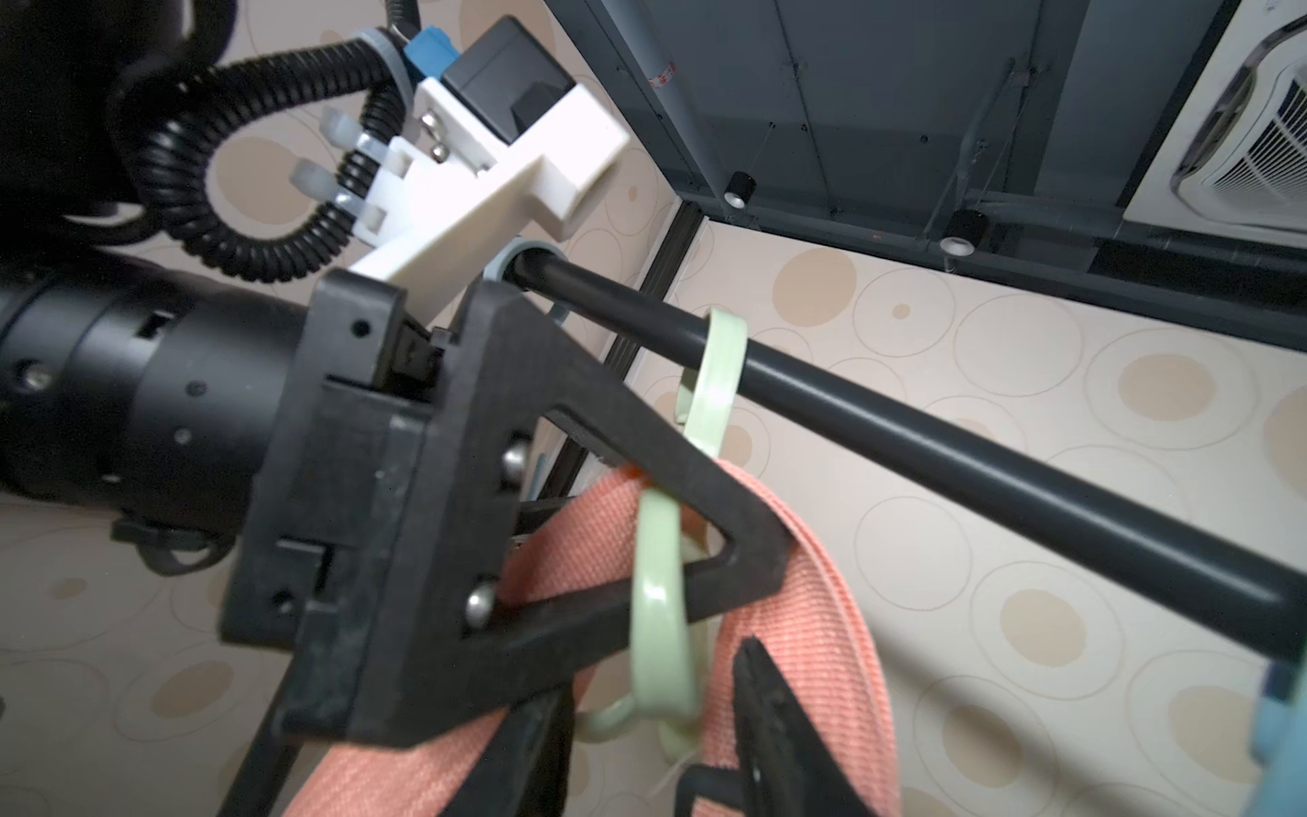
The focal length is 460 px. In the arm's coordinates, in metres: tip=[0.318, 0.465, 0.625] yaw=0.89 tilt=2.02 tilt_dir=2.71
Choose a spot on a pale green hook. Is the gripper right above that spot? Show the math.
Pale green hook: pixel (657, 615)
Spot straight below the gripper: (654, 666)
Error right in the image ≈ -0.005 m
Error up in the image ≈ -0.011 m (measured parallel to the ground, though from here the point appears above the landing spot)
Image right, in the arm's axes = (cos(yaw), sin(yaw)) = (cos(0.89), sin(0.89)) = (0.629, 0.777)
Image up, in the arm's axes = (-sin(yaw), cos(yaw)) = (-0.777, 0.629)
Move = error right * image right + error up * image up = -0.005 * (0.629, 0.777) + (-0.011) * (-0.777, 0.629) = (0.005, -0.011) m
Goal = tip + move = (0.318, 0.465) + (0.005, -0.011) = (0.323, 0.454) m
Length of the move = sqrt(0.005^2 + (-0.011)^2) = 0.012 m
Lined up (within 0.02 m)? 0.012 < 0.02, so yes
